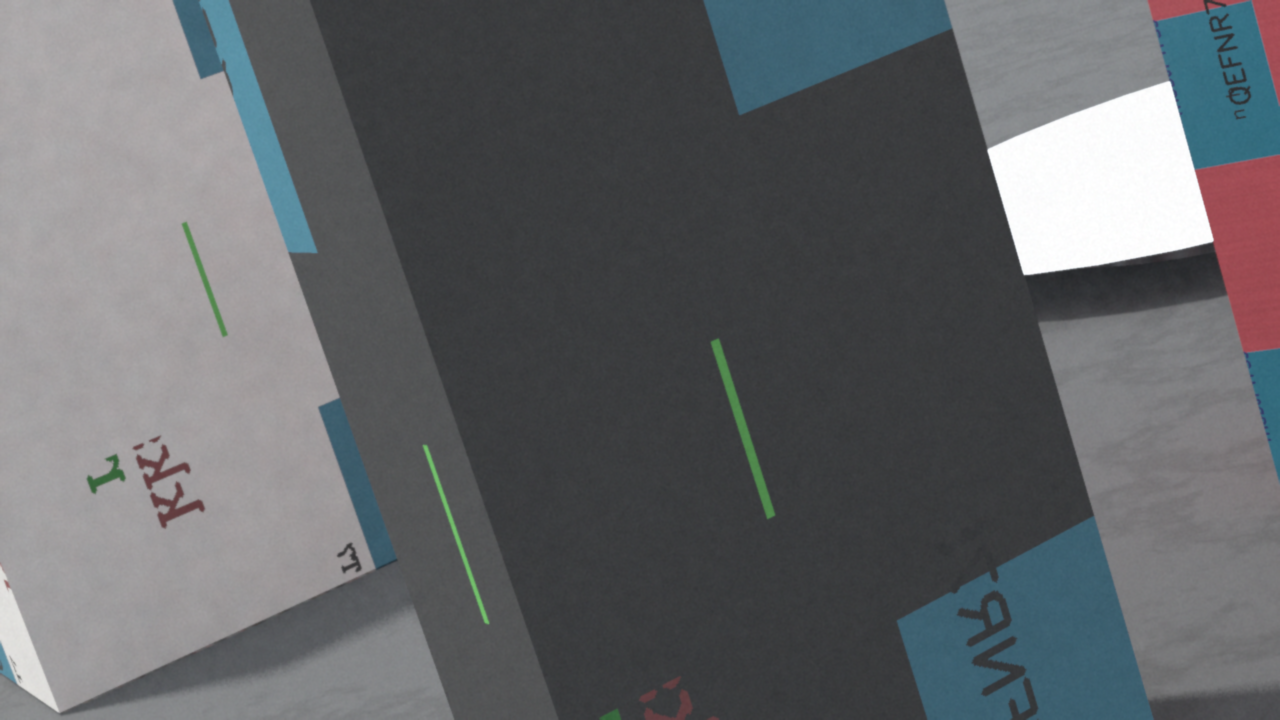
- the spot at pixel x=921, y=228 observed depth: 38.6 cm.
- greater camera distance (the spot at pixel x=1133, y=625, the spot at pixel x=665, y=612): The spot at pixel x=1133, y=625.
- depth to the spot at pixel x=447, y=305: 34.9 cm.
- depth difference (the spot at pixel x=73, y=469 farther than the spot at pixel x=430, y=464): 26.2 cm.
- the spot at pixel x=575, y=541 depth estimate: 36.0 cm.
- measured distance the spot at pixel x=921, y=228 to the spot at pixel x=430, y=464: 8.2 cm.
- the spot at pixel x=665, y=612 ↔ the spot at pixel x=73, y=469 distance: 29.5 cm.
